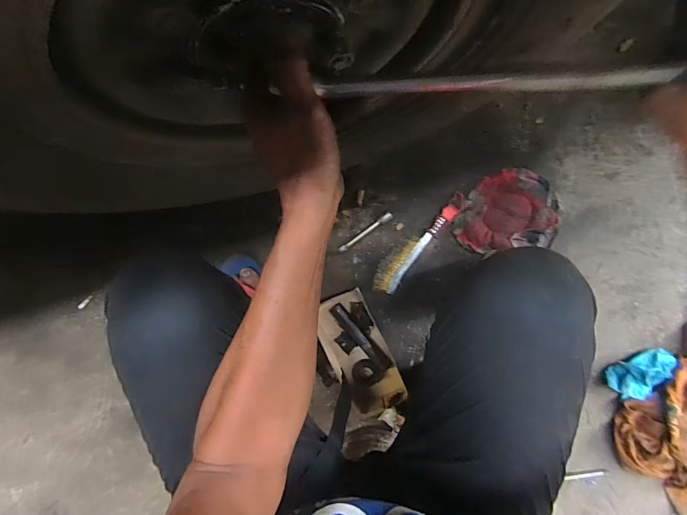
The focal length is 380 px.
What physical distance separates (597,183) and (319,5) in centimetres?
62.9

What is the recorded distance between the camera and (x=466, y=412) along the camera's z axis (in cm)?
36.4

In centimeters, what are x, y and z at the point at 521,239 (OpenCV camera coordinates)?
(32.6, -3.4, 70.2)

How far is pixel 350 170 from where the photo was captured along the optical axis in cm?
74.4

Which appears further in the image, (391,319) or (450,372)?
(391,319)

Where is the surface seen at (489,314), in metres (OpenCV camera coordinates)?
(0.134, 0.053, 0.351)

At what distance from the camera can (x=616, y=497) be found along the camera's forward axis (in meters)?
0.724

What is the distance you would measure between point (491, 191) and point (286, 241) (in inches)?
21.42

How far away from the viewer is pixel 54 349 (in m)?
0.813

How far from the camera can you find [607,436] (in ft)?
2.325

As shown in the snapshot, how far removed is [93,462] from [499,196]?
3.265 ft

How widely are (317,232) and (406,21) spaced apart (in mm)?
257

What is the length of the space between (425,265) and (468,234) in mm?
99

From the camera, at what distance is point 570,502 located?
0.747 meters

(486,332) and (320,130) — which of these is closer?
(320,130)

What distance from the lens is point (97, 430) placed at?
0.807m

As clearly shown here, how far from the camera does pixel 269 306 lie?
0.977 ft

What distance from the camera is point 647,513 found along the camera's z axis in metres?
0.708

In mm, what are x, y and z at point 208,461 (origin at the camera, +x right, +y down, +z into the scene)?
(-101, 153, 285)

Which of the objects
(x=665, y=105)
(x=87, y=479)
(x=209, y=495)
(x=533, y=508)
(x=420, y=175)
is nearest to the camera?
(x=209, y=495)

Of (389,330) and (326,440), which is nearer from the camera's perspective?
(326,440)

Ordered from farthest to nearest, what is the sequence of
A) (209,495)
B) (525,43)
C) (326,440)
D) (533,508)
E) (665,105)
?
(326,440), (525,43), (533,508), (665,105), (209,495)
